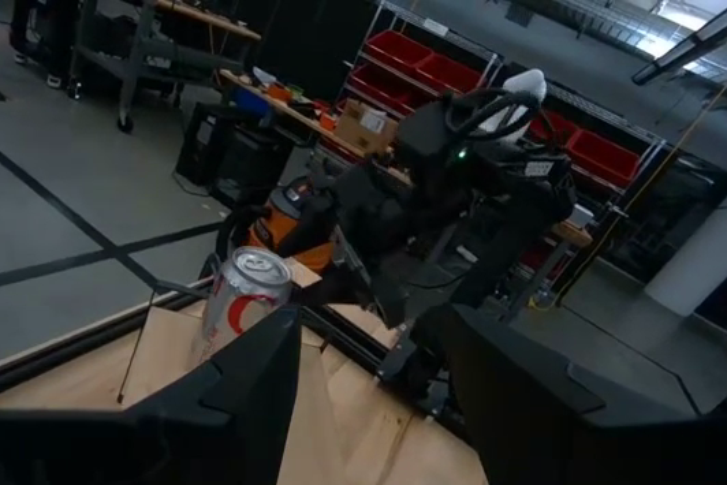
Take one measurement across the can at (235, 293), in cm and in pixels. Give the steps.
True size ~ 8.6 cm
Endpoints: (202, 317), (284, 260)
Size in the image = sqrt((284 - 202)**2 + (317 - 260)**2) = 100 px
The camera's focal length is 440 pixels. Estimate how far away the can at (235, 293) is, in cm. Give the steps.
Distance = focal length * true size / size in the image = 440 * 8.6 / 100 = 37.8 cm
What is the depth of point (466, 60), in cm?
432.5
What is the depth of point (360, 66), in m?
4.297
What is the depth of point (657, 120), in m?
4.348
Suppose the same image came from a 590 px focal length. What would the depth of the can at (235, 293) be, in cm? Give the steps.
Distance = focal length * true size / size in the image = 590 * 8.6 / 100 = 50.7 cm
